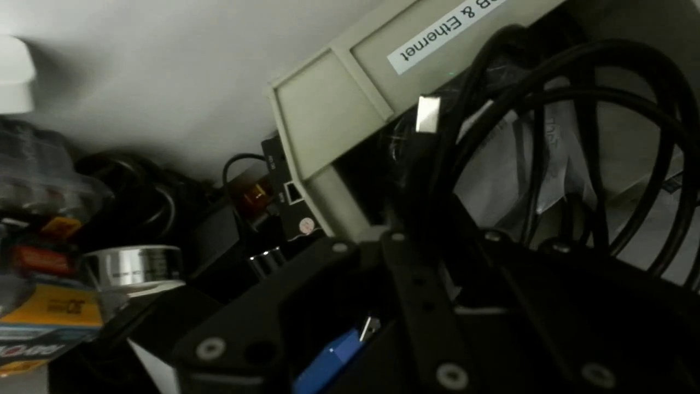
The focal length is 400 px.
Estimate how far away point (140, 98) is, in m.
0.21
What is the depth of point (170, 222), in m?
0.23
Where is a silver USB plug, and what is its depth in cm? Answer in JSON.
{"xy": [427, 114], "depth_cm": 15.3}
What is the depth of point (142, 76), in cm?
19.8
